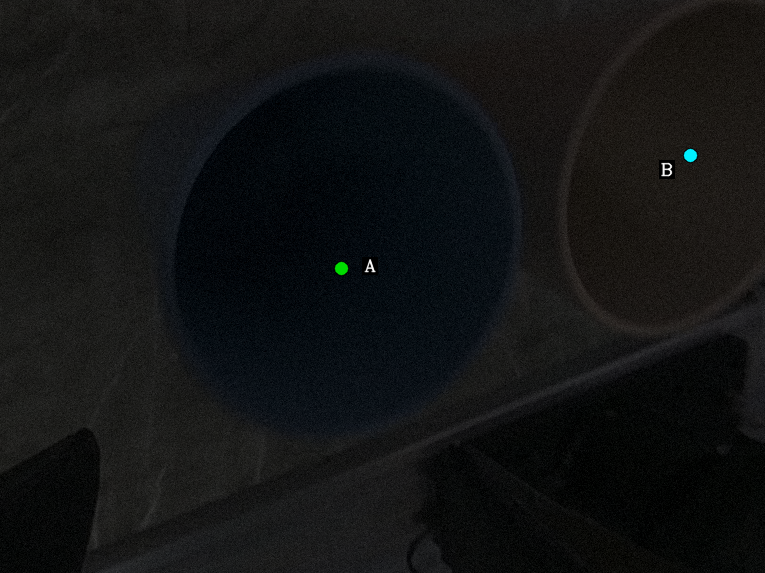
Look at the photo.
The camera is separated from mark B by 23 centimeters.
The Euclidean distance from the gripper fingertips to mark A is 10 centimeters.
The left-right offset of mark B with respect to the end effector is 13 centimeters right.
